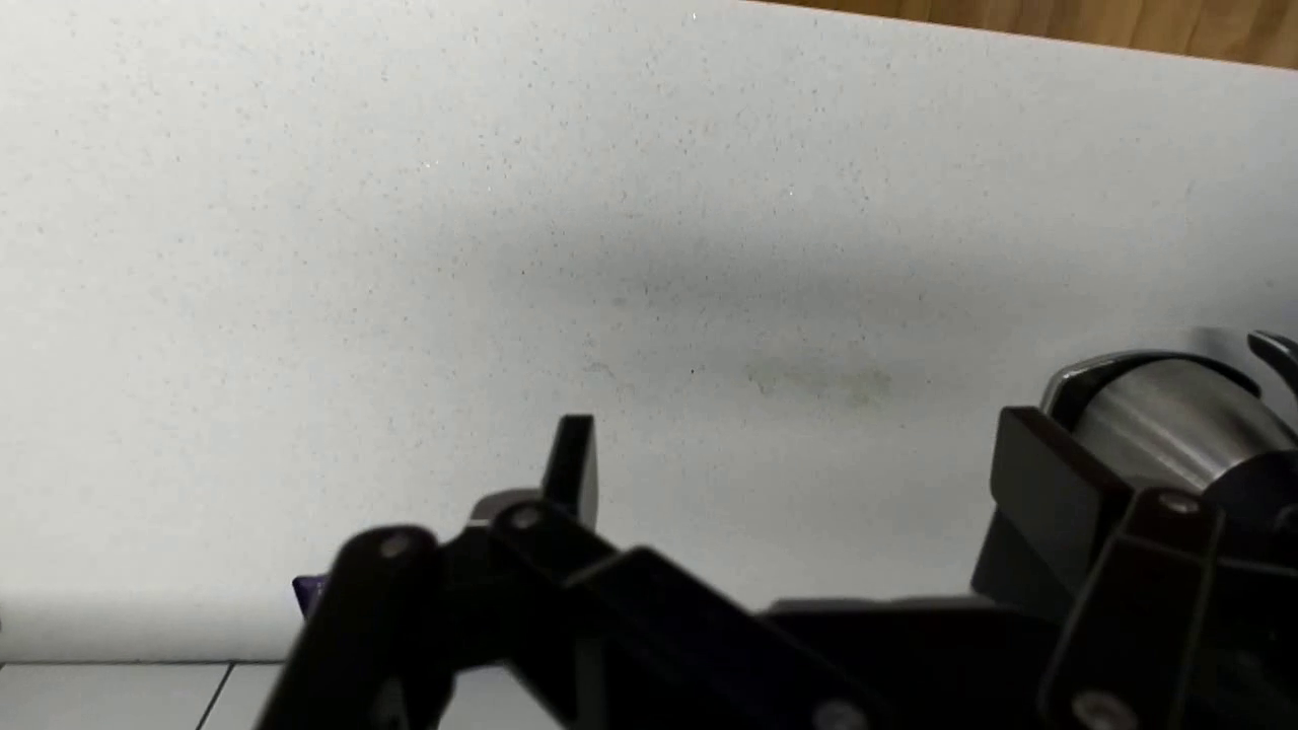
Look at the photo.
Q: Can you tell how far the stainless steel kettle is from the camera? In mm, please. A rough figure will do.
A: The stainless steel kettle lies at roughly 604 millimeters from the camera.
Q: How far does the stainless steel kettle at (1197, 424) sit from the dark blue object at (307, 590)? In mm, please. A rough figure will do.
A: From the dark blue object at (307, 590) to the stainless steel kettle at (1197, 424) it is 786 millimeters.
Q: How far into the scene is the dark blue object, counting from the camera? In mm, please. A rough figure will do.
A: From the lens, the dark blue object is about 688 millimeters away.
